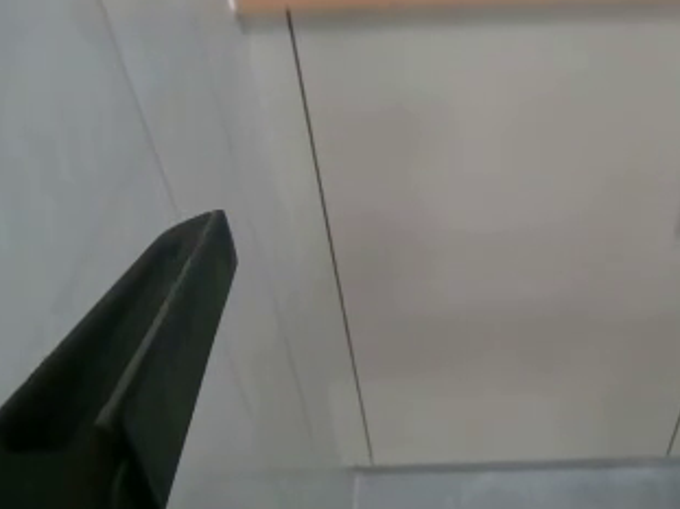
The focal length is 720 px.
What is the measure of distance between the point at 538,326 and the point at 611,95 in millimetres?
277

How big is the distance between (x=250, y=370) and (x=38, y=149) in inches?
10.89

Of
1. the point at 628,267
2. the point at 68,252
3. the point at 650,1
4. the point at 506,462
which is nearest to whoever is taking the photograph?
the point at 68,252

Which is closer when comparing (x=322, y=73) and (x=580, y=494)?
(x=322, y=73)

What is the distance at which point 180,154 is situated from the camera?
0.398 m

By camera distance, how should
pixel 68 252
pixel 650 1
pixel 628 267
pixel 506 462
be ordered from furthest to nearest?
1. pixel 506 462
2. pixel 628 267
3. pixel 650 1
4. pixel 68 252

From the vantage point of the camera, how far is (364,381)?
2.594 feet

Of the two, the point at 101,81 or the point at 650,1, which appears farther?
the point at 650,1

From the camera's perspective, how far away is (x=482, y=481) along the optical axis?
1007mm

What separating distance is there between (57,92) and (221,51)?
196 mm

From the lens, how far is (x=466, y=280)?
679mm

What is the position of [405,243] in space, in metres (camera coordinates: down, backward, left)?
(-0.010, -0.647, -0.062)

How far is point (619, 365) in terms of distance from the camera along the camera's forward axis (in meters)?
0.764

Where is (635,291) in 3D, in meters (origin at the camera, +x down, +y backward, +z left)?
(0.037, -0.680, -0.297)

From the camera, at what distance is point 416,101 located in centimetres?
54.5

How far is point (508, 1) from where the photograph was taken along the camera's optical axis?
469 millimetres

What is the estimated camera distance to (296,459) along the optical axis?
660 mm

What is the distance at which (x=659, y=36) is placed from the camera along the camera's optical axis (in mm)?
492

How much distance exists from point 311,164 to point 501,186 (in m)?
0.161

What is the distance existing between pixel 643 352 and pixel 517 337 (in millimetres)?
151

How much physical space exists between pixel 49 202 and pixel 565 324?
1.847 feet

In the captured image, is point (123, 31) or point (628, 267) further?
point (628, 267)

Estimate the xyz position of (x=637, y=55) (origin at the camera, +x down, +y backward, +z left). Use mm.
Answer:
(-149, -504, -221)
